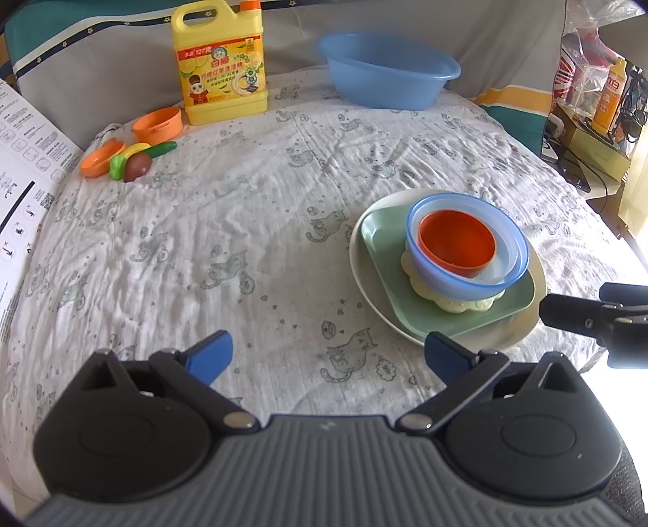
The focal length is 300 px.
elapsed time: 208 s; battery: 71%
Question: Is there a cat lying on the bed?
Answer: No, there is no cat on the bed.

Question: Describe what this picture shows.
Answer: A gripper faces a bed with a patterned white sheet, holding a stack of bowls and plates, a yellow jug, a blue basin, small orange bowls and toy food.

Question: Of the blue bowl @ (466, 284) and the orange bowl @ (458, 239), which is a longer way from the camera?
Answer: The orange bowl

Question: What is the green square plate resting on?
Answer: The green square plate is resting on a large cream round plate.

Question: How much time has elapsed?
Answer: 208 s

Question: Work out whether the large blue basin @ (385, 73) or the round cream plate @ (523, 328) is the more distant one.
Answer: The large blue basin

